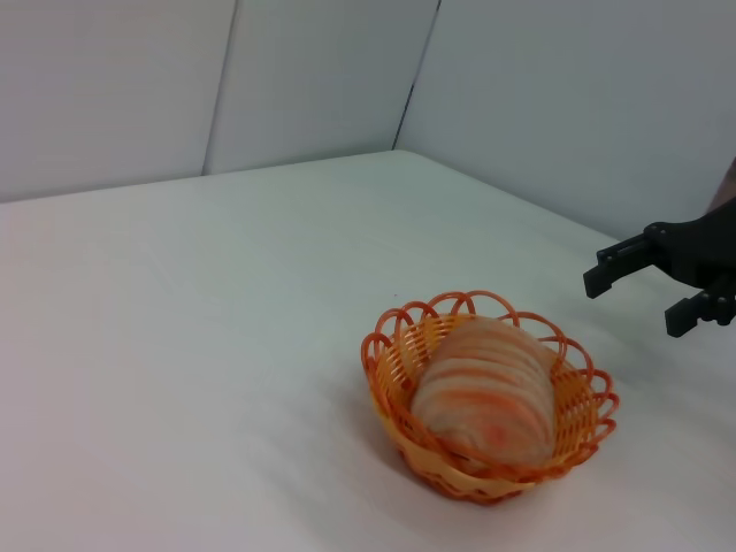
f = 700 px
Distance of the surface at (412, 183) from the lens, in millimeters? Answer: 811 mm
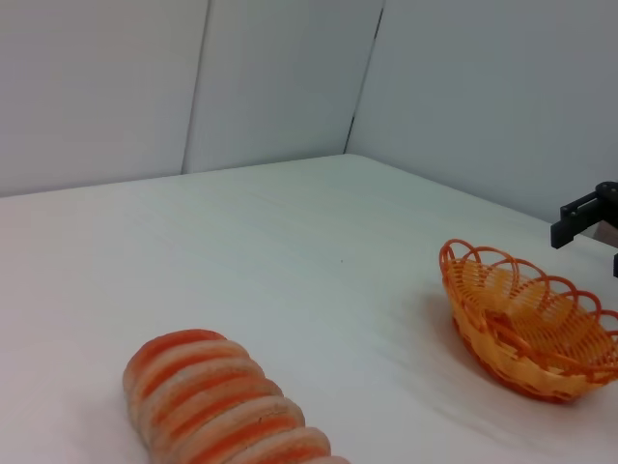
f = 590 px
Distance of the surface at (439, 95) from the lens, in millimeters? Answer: 871 mm
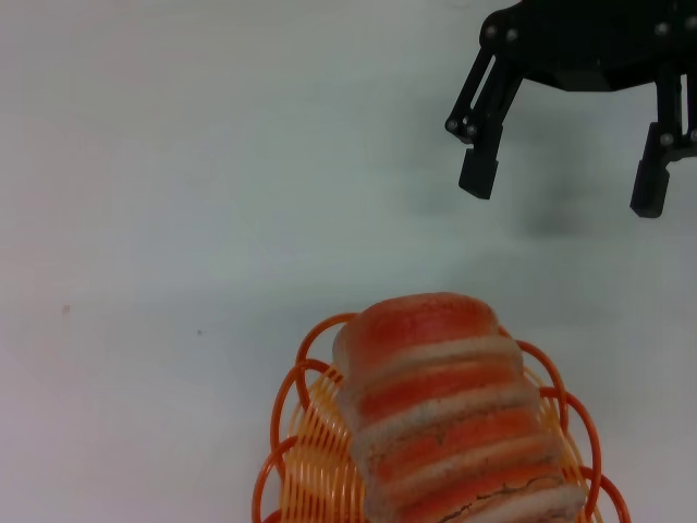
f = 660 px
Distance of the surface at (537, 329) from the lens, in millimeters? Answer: 315 mm
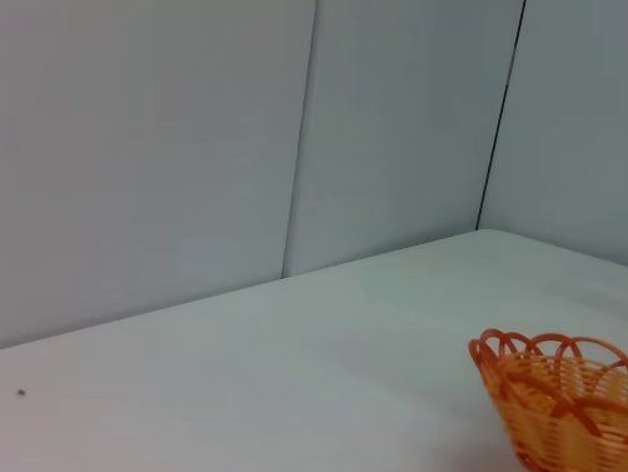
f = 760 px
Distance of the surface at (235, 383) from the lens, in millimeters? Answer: 466 mm
